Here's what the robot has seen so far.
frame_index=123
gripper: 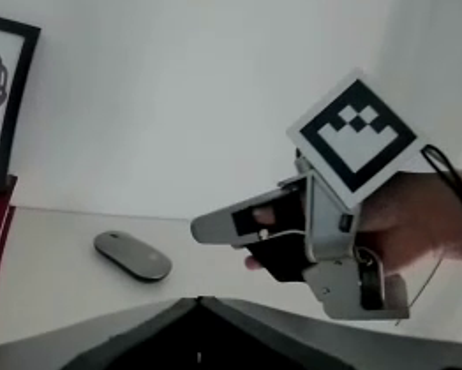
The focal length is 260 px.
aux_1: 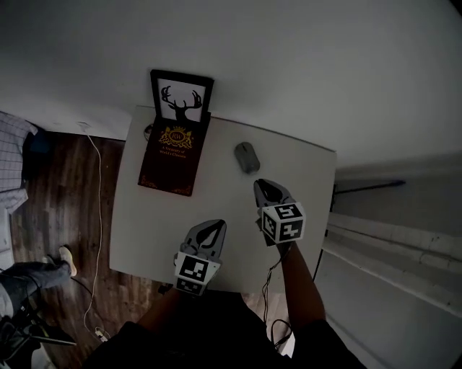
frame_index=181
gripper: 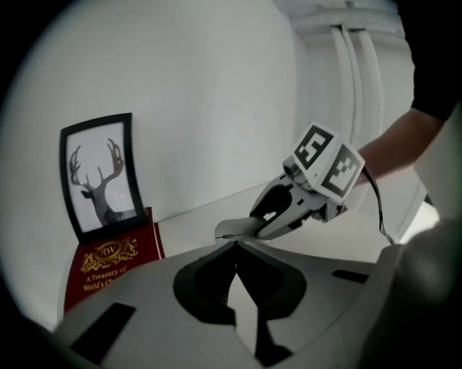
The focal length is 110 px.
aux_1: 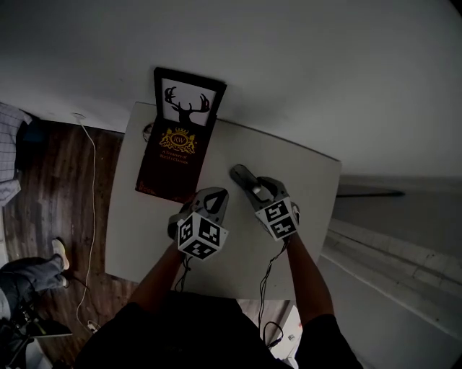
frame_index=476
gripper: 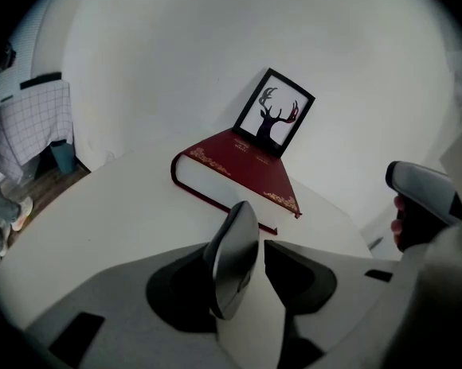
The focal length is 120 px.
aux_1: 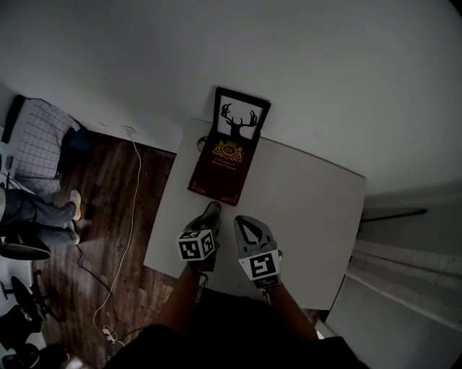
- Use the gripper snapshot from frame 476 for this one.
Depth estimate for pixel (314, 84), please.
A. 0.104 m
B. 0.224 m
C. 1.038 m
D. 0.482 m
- B. 0.224 m
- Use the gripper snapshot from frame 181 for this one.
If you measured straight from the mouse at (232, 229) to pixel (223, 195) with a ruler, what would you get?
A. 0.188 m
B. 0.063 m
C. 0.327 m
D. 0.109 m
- A. 0.188 m
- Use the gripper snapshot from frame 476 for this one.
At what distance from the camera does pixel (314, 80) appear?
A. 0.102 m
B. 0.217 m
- B. 0.217 m
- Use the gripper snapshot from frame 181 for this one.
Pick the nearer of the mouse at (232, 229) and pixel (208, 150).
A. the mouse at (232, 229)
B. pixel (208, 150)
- A. the mouse at (232, 229)
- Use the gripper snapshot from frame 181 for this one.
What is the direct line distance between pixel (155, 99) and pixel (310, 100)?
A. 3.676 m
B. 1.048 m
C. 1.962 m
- B. 1.048 m
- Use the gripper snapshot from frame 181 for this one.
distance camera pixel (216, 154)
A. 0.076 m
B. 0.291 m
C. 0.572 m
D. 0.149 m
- B. 0.291 m
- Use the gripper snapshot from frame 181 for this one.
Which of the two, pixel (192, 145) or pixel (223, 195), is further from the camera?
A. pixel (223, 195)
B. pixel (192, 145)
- A. pixel (223, 195)
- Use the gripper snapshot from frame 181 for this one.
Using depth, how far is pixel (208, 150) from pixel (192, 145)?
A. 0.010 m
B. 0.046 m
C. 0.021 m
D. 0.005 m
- B. 0.046 m
